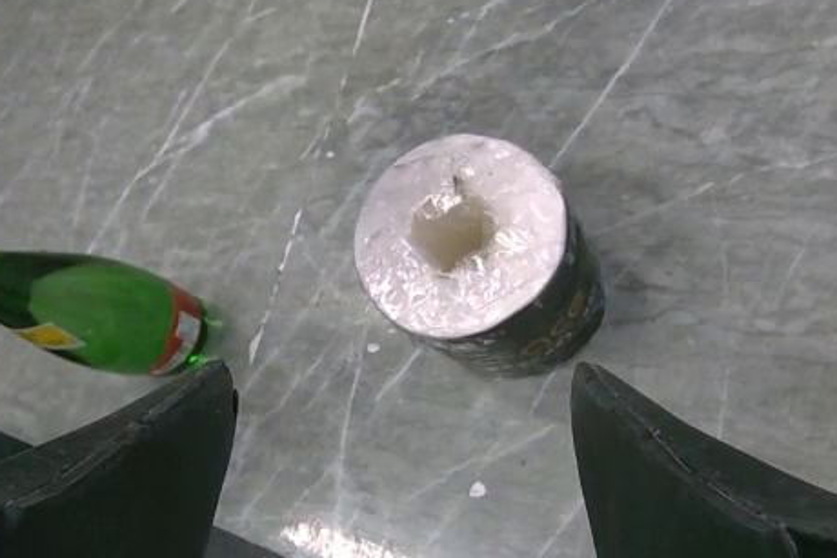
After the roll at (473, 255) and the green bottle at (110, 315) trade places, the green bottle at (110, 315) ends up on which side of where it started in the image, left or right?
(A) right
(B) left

A

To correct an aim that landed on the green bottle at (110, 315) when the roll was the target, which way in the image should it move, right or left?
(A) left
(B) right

B

